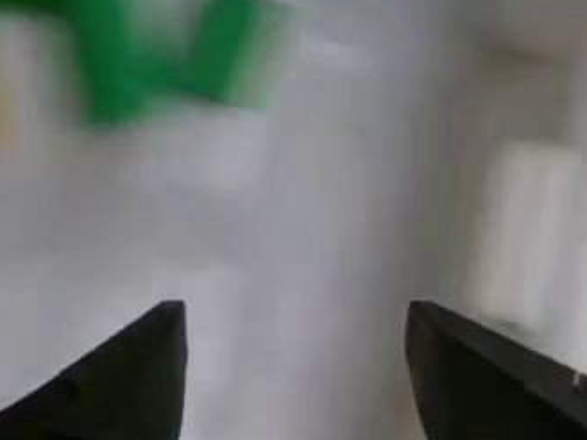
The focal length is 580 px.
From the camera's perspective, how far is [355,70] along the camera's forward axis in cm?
23.3

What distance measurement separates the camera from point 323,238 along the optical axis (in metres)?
0.233

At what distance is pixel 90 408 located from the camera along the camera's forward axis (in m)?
0.062

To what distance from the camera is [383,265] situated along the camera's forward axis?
0.796 ft

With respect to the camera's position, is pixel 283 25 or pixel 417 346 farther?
pixel 283 25

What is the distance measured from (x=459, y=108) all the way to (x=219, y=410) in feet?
0.516

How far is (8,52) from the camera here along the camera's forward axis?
7.52 inches

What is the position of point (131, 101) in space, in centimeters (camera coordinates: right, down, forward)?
(-5.1, -3.8, 17.9)

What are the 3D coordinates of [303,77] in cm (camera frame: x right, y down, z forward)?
(0.3, -5.5, 22.6)

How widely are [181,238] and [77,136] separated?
5.3cm

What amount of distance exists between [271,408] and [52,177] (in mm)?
123

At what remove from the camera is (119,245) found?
20.8 cm

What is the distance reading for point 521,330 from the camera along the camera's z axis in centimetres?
18.8

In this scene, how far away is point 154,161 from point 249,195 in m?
0.038

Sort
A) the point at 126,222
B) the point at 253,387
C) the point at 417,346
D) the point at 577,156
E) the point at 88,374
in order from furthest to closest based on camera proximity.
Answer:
the point at 253,387 → the point at 126,222 → the point at 577,156 → the point at 417,346 → the point at 88,374

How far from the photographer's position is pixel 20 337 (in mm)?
198

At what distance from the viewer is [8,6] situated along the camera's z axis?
18.0cm

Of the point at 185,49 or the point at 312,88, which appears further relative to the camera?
the point at 312,88

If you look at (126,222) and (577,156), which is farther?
(126,222)

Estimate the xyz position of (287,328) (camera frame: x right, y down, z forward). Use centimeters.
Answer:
(-0.3, 4.3, 23.1)

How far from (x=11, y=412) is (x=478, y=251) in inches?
7.30

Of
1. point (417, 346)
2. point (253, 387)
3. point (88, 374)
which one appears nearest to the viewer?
point (88, 374)

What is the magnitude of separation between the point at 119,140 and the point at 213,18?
54 millimetres
